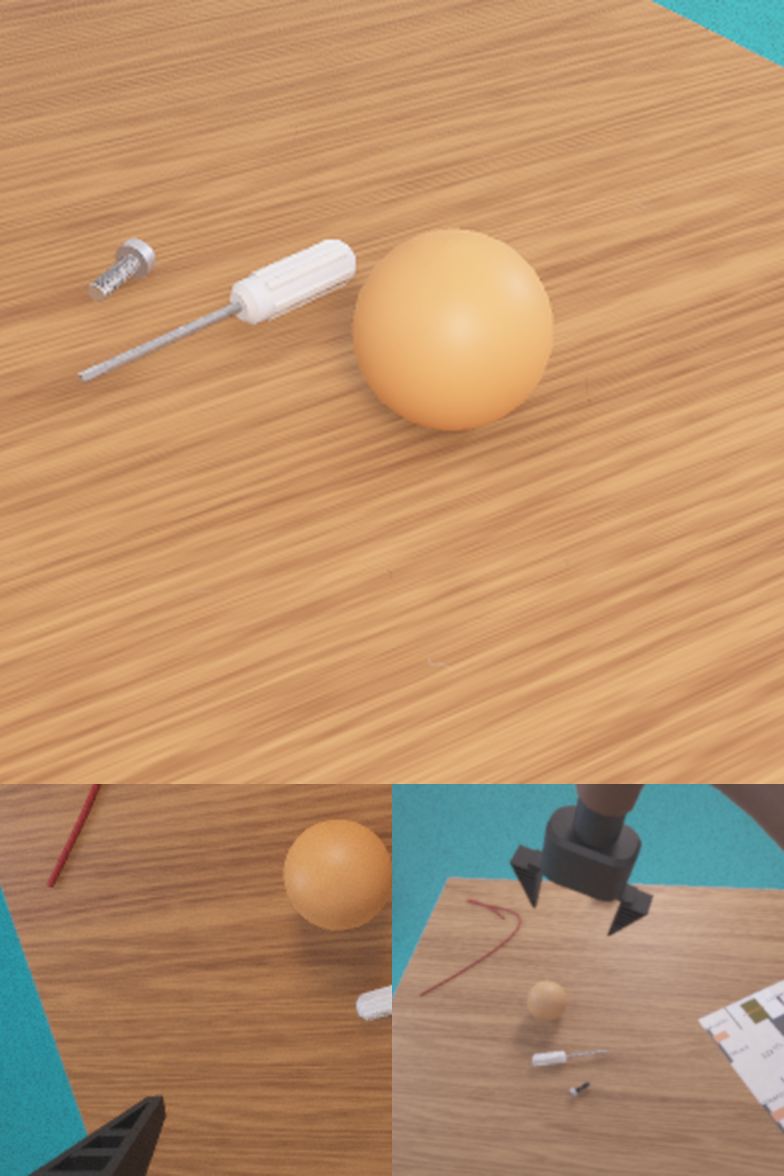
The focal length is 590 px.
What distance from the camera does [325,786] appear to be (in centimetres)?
36.8

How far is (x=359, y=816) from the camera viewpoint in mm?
364

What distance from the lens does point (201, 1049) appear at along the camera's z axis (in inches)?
19.47

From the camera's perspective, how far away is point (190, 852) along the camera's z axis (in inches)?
17.11

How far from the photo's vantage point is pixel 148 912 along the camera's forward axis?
0.471 metres

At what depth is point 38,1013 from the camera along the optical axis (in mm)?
1598
